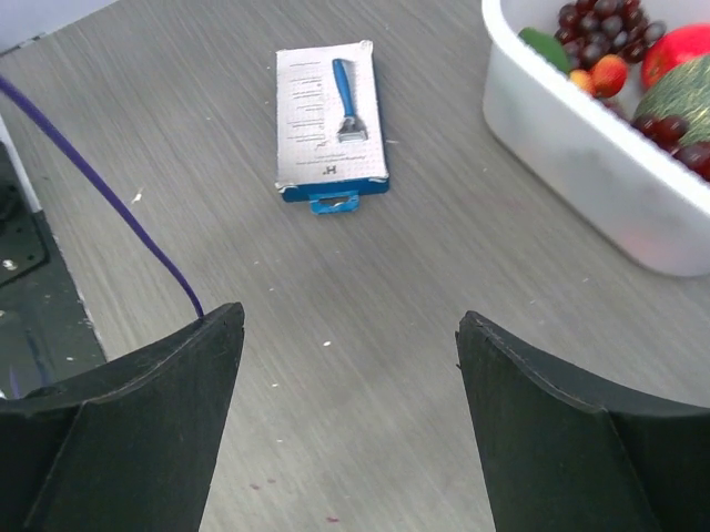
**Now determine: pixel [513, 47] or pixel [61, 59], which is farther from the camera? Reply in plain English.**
Of pixel [513, 47] and pixel [61, 59], the more distant from the viewpoint is pixel [61, 59].

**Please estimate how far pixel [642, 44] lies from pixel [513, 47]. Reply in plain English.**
Pixel [513, 47] lies at a distance from pixel [642, 44] of about 22.7 centimetres.

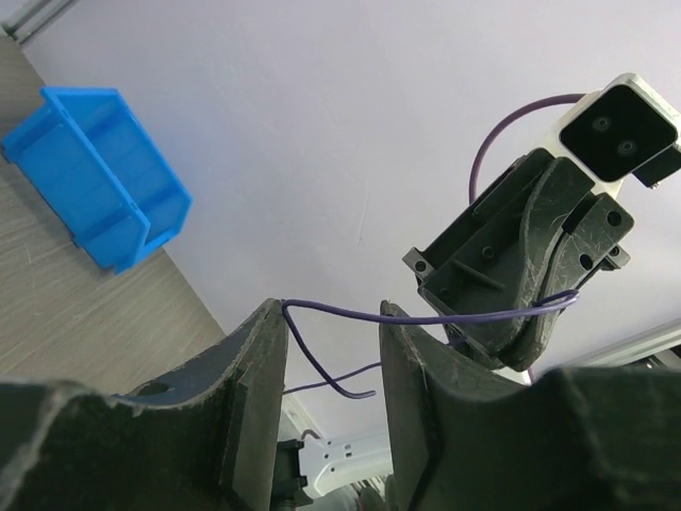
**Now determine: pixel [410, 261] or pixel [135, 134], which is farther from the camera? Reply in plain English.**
Of pixel [410, 261] and pixel [135, 134], the more distant from the viewpoint is pixel [135, 134].

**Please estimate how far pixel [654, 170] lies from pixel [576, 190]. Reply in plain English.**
Pixel [576, 190] lies at a distance from pixel [654, 170] of about 5.8 centimetres.

